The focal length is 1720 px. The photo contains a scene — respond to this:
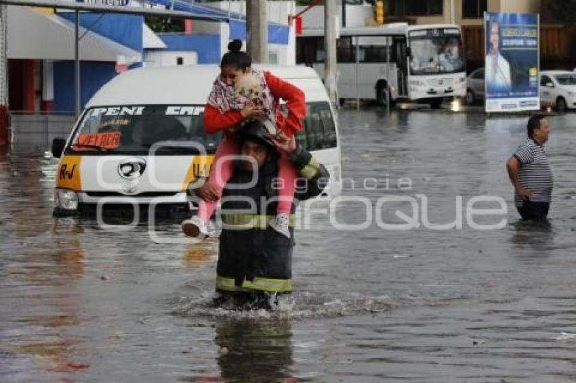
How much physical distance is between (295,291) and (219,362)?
10.6ft

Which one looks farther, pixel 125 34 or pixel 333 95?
pixel 333 95

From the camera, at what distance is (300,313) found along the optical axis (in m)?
11.6

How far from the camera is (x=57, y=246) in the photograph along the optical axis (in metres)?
16.5

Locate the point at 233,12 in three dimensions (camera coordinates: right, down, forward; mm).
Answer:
(-1362, -4477, 42875)

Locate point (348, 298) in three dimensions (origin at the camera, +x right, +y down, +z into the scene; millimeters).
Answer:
(442, 779, 12523)

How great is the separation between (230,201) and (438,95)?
53.5m

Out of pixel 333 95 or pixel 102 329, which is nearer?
pixel 102 329

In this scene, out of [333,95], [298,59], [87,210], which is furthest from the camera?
[298,59]

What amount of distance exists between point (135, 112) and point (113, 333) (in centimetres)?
835

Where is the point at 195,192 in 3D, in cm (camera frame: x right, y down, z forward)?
(-62, 1, 1152)

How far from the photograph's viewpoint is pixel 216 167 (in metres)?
11.4

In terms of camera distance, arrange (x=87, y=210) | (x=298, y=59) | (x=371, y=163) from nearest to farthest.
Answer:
(x=87, y=210), (x=371, y=163), (x=298, y=59)

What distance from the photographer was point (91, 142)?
60.6 feet

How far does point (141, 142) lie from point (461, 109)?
146 feet

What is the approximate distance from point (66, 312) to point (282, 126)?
78.4 inches

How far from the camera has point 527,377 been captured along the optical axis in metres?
9.16

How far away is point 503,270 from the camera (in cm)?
1441

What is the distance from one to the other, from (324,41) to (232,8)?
12.9m

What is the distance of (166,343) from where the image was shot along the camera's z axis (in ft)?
34.0

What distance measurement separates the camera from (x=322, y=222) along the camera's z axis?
1925cm

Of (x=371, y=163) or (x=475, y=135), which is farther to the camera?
(x=475, y=135)

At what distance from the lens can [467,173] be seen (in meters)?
27.6
